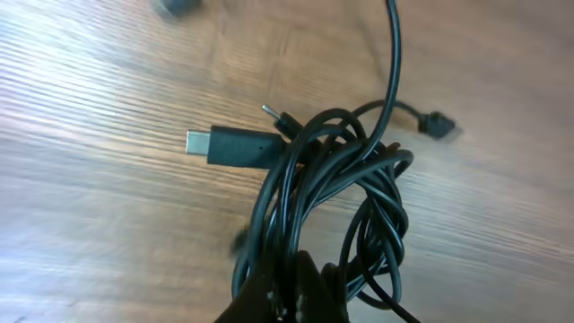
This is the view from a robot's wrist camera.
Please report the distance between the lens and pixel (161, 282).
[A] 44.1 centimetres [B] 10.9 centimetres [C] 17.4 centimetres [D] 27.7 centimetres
[C] 17.4 centimetres
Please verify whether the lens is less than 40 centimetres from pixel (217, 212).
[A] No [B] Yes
[B] Yes
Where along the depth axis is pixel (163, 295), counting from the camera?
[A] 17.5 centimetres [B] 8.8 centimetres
[A] 17.5 centimetres
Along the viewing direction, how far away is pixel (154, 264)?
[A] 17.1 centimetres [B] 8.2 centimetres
[A] 17.1 centimetres
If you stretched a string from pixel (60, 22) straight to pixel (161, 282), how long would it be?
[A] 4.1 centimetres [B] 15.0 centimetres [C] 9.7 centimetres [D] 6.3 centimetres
[B] 15.0 centimetres
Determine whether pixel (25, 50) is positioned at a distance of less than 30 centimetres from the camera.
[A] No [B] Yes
[B] Yes
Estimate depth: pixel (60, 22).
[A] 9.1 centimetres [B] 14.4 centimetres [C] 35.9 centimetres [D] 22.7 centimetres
[B] 14.4 centimetres
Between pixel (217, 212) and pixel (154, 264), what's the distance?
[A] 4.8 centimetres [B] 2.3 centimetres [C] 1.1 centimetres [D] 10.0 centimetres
[A] 4.8 centimetres
